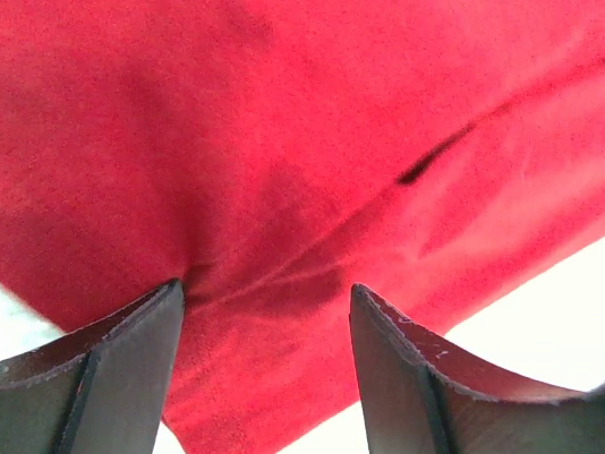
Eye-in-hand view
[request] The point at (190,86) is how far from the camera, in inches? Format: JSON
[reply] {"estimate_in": 4.6}
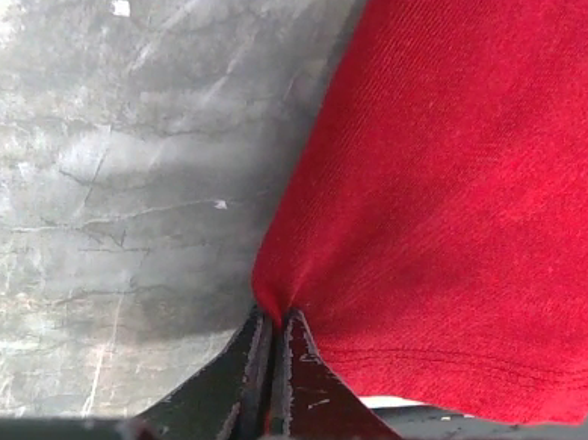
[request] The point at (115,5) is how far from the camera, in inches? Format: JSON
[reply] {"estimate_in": 3.7}
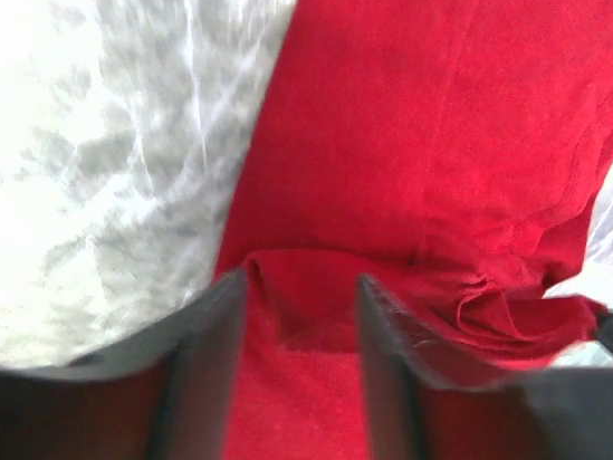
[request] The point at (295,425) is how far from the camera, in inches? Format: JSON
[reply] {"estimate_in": 8.9}
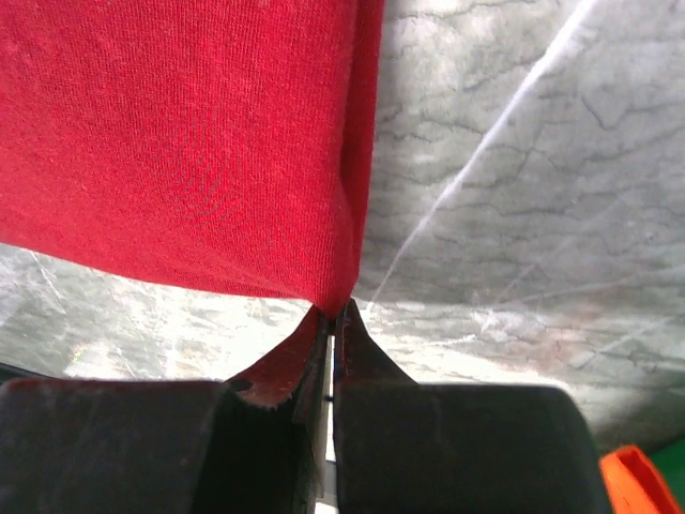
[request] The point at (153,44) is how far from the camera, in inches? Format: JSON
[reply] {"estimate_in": 3.8}
